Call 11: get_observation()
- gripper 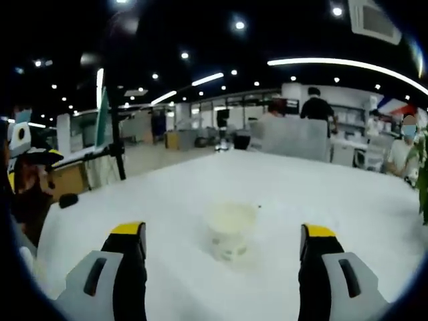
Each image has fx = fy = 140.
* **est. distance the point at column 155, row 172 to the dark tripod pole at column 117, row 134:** 28.4 cm
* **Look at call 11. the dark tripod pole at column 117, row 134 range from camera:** 54.8 cm
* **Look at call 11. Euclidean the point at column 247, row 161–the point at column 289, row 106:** 235.0 cm
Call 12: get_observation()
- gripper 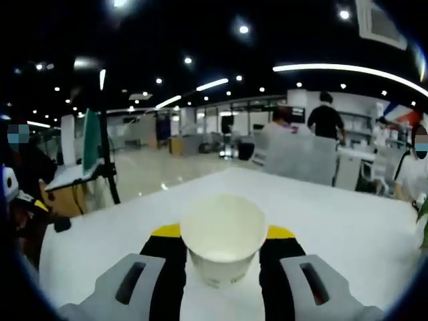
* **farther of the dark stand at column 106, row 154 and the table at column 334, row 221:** the dark stand
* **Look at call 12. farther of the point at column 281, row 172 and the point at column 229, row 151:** the point at column 229, row 151
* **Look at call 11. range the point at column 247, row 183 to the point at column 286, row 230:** 25.4 cm
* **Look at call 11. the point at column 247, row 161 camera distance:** 75.0 cm
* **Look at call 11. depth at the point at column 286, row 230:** 23.9 cm
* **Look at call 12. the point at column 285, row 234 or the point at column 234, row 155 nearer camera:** the point at column 285, row 234
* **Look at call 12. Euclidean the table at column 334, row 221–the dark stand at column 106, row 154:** 96.1 cm
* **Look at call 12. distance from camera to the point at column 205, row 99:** 564.6 cm
